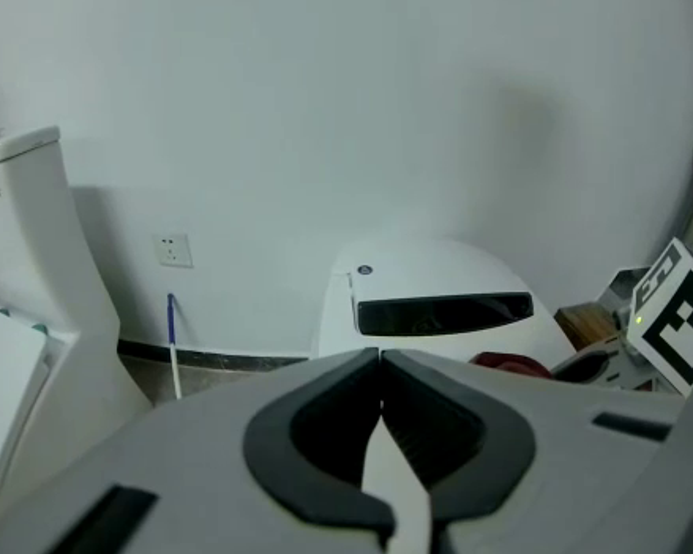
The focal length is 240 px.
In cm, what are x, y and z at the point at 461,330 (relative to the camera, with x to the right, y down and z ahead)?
(15.0, 7.5, 29.4)

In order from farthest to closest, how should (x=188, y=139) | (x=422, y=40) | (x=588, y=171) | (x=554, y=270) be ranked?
(x=554, y=270) → (x=588, y=171) → (x=188, y=139) → (x=422, y=40)

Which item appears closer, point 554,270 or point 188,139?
point 188,139

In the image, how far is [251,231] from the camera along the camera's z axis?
0.447m

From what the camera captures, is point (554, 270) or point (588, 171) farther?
point (554, 270)

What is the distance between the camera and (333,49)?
0.865ft

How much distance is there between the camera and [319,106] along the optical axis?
319mm

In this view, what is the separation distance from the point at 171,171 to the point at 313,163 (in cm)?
26.3

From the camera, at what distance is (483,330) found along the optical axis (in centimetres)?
29.7

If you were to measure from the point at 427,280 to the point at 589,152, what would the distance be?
23.27 inches

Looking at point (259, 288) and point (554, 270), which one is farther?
point (554, 270)

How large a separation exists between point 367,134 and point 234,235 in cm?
31.5

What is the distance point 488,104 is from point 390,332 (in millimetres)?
432

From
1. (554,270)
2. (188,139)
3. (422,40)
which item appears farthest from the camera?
(554,270)

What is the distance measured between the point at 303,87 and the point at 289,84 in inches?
0.90

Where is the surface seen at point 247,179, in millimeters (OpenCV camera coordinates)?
(-179, -166, 385)

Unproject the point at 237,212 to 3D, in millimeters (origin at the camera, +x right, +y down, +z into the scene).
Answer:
(-206, -115, 421)

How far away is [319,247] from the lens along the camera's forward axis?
0.481m

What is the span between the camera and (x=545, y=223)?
0.492 m

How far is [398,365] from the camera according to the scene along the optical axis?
3.60 inches

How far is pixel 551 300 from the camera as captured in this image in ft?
2.334

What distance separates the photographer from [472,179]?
0.410m

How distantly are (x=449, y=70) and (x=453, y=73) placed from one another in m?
0.010
